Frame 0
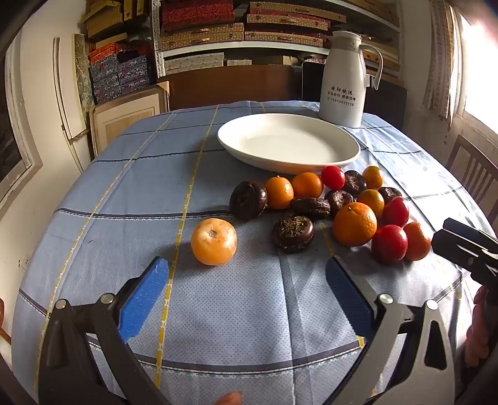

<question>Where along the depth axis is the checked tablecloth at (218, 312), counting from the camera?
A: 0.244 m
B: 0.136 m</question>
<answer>B</answer>
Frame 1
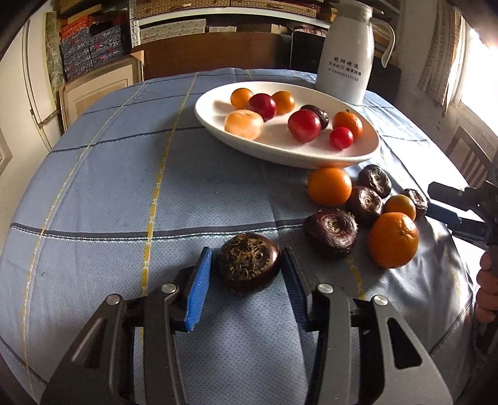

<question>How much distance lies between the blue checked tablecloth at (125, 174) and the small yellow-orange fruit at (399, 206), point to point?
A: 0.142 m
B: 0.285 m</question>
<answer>B</answer>
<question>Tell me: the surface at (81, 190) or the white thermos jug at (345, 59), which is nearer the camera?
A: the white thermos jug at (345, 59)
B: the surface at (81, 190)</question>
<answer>B</answer>
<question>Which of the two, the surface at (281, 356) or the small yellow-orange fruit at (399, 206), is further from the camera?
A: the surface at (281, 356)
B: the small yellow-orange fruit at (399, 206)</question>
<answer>B</answer>
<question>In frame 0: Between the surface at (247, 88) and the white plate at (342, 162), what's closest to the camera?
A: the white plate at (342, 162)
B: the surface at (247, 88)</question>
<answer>A</answer>
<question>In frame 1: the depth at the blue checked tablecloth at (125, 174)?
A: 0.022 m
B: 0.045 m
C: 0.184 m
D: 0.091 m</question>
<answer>C</answer>
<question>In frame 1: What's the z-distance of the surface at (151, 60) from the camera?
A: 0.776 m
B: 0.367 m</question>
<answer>A</answer>
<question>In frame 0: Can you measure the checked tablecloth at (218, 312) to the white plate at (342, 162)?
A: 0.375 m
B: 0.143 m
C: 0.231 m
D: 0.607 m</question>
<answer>C</answer>
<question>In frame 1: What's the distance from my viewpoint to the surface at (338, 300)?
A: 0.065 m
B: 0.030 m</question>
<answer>A</answer>
